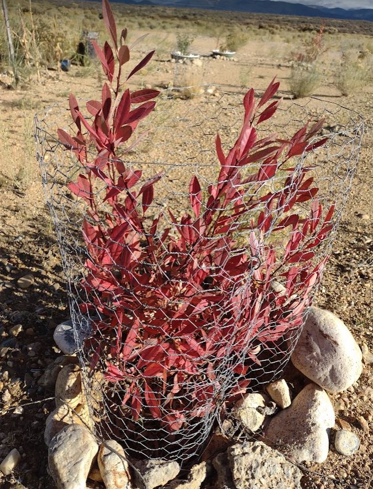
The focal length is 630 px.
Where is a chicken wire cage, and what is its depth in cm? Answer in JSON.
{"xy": [181, 287], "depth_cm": 109.3}
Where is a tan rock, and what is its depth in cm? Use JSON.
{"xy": [69, 387], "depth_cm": 116.9}
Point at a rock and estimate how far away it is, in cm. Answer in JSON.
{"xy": [327, 352], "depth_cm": 120.0}
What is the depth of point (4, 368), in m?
1.27
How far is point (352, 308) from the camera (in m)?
1.47
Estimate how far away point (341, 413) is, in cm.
123.2
